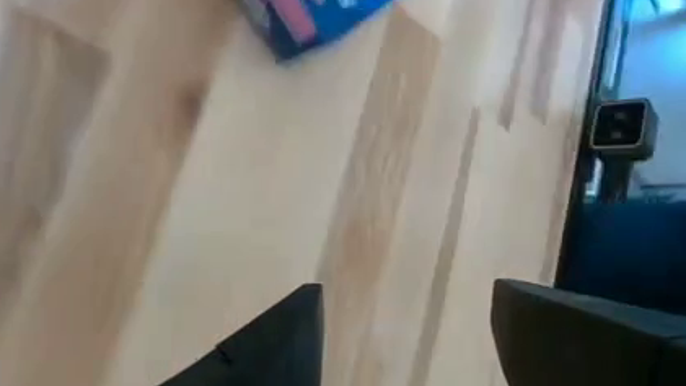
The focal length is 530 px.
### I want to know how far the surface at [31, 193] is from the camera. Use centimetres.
20.9 centimetres

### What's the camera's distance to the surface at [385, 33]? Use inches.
13.1 inches

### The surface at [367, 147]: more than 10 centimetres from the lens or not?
yep

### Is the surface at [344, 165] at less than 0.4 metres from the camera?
yep

